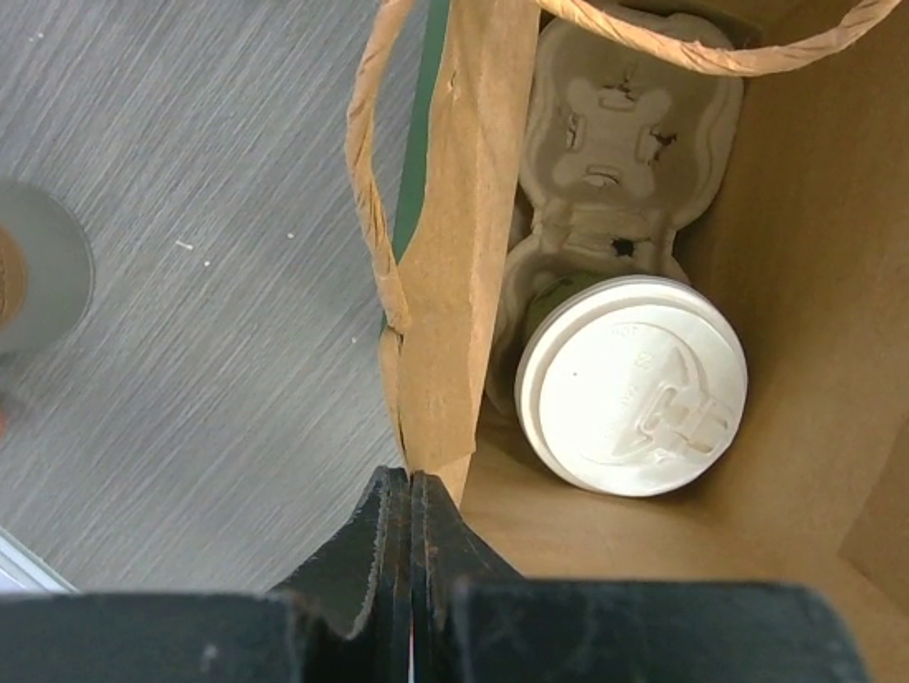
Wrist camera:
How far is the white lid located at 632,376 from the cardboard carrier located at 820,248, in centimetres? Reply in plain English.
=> Just about 7.7 centimetres.
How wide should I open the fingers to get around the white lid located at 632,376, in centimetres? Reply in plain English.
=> I'd estimate 8.9 centimetres.
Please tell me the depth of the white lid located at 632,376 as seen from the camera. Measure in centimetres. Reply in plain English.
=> It's roughly 25.1 centimetres from the lens.
